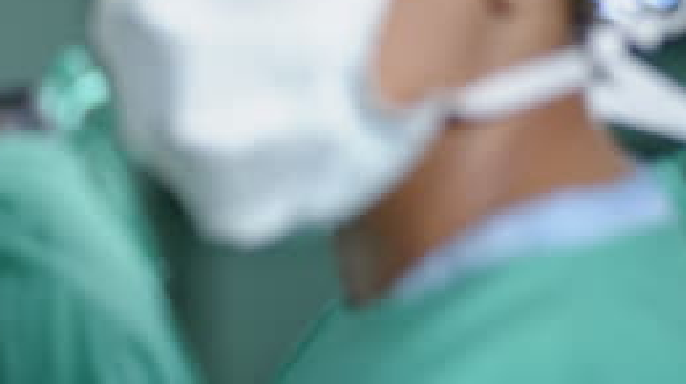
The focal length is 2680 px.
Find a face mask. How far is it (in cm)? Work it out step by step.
Position in the image: (279, 56)
Endpoints: (94, 35), (581, 83)
Apparent size = sqrt((581 - 94)**2 + (83 - 35)**2) = 489 px
True size ~ 18.0 cm
Depth = focal length * true size / apparent size = 2680 * 18.0 / 489 = 98.7 cm
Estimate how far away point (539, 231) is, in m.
0.979
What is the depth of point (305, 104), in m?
0.980
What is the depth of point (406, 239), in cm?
100.8
